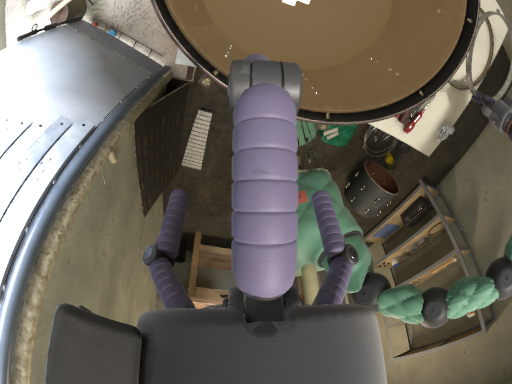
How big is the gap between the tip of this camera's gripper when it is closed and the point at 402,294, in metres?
0.506

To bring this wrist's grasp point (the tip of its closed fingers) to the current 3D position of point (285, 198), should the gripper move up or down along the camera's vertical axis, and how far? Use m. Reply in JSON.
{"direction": "down", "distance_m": 0.019}

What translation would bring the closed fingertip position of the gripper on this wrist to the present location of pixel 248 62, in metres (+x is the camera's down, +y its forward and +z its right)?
(-0.010, -0.088, 0.001)

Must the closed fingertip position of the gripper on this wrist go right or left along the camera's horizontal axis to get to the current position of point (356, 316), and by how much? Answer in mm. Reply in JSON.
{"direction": "right", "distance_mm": 25}

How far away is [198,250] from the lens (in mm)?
2381

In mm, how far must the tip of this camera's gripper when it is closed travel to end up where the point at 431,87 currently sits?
384

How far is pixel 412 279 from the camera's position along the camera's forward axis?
5.808 ft

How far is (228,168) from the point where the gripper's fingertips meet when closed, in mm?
1713

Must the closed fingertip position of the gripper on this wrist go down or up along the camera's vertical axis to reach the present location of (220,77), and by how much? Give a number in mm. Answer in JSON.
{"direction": "up", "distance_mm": 145}

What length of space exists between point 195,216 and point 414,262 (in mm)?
2817

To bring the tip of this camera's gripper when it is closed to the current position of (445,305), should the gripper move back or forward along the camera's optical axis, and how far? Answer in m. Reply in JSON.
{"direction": "forward", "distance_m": 0.167}

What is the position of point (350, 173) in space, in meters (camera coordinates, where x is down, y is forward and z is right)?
(-0.174, 1.893, 0.889)

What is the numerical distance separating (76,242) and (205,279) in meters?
2.434

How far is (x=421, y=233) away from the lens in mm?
1839

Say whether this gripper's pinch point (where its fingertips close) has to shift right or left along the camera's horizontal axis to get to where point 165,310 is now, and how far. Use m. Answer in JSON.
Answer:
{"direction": "left", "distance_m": 0.019}

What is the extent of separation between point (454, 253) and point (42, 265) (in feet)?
8.621

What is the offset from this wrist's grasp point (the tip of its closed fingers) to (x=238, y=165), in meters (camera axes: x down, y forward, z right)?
(0.013, -0.089, -0.001)

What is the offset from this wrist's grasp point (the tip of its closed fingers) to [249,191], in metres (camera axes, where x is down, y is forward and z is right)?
(0.018, -0.091, 0.001)

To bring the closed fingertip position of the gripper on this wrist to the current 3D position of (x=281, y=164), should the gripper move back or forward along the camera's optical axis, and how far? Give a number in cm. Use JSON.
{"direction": "back", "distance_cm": 9.1}

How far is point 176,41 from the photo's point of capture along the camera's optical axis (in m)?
0.219
